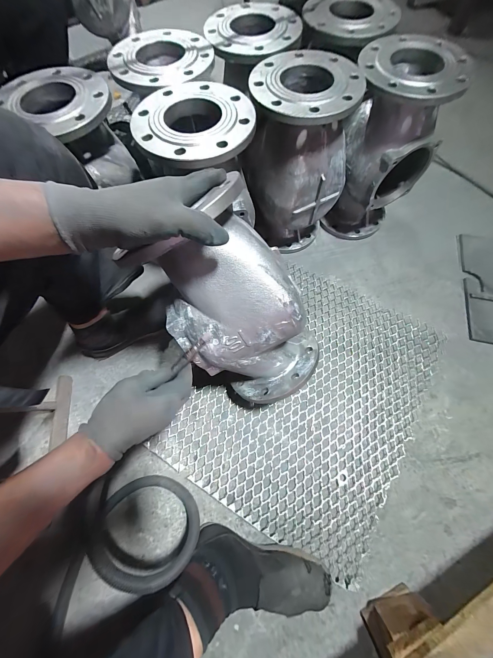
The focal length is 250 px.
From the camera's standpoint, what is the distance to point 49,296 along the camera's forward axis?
0.420m

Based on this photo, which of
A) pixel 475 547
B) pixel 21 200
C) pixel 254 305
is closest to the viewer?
pixel 21 200

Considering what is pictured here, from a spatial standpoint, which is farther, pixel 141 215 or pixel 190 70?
pixel 190 70

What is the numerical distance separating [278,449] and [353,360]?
289 mm

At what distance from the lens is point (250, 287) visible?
1.177 ft

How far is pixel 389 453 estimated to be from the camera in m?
0.557

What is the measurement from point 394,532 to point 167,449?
1.682 ft

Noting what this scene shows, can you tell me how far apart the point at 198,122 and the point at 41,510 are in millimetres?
625

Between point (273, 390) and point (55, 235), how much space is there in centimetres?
41.5

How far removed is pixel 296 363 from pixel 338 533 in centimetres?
36.3

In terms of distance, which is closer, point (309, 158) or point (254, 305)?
point (254, 305)

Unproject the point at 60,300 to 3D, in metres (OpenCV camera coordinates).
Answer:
(-0.329, -0.051, 0.436)

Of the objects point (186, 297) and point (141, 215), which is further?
point (186, 297)

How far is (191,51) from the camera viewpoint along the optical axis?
1.663 feet

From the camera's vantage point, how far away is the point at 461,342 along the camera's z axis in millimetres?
640

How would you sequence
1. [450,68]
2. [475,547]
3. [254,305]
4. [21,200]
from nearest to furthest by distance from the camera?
[21,200] < [254,305] < [450,68] < [475,547]

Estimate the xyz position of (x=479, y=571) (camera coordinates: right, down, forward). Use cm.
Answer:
(44.5, 46.1, 47.0)

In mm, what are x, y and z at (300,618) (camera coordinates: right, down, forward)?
(105, 564, 481)

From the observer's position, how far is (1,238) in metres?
0.233

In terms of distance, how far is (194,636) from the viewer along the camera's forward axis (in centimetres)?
35.1

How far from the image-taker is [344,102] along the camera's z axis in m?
0.440

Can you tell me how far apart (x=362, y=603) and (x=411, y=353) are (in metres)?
0.530

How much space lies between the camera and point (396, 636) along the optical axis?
1.286 feet
